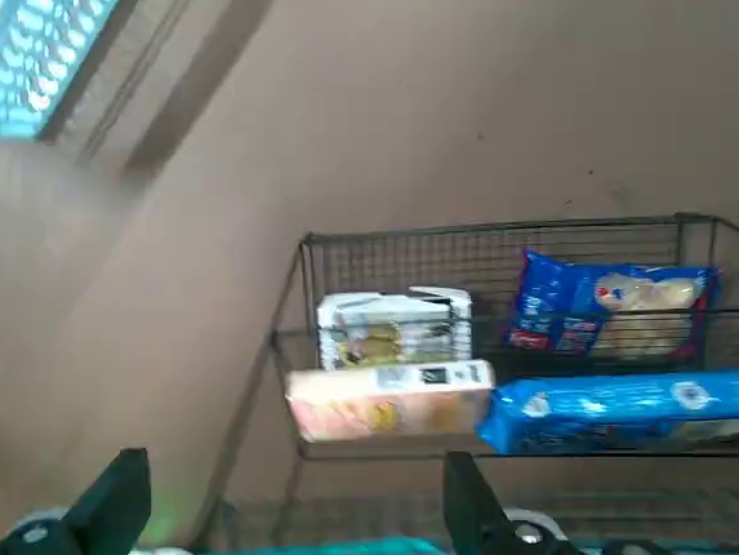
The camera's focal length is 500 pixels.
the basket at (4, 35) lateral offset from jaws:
Left 9.9 inches.
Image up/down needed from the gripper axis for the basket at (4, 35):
Up.
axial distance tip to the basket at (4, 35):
10.5 inches.
